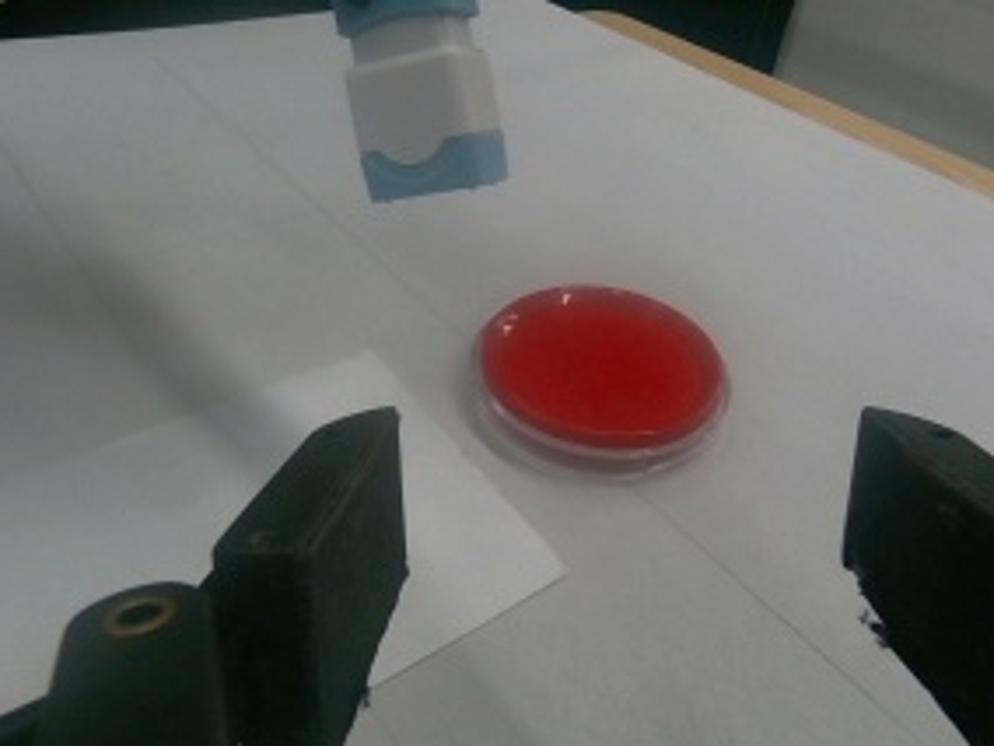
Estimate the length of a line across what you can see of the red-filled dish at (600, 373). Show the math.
True span ≈ 7.5 cm
Edge pixels: (478, 355), (724, 396)
Apparent span = √((724 − 478)² + (396 − 355)²) = 249 px
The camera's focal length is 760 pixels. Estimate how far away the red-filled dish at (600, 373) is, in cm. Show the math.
Distance = focal length × true span / apparent span = 760 × 7.5 / 249 = 22.9 cm
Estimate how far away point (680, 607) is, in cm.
18.8
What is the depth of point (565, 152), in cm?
37.9
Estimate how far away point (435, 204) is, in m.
0.33
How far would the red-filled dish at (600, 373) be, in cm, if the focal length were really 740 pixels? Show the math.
Distance = focal length × true span / apparent span = 740 × 7.5 / 249 = 22.3 cm
